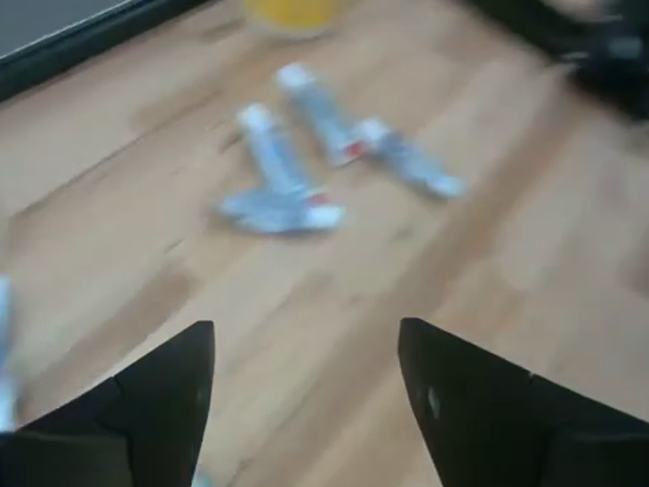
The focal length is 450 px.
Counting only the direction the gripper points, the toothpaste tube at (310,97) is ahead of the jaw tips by 305 mm.
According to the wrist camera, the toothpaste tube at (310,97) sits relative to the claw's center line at 50 mm up.
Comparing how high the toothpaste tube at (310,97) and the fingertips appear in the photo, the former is higher.
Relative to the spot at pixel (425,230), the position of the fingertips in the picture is lower.
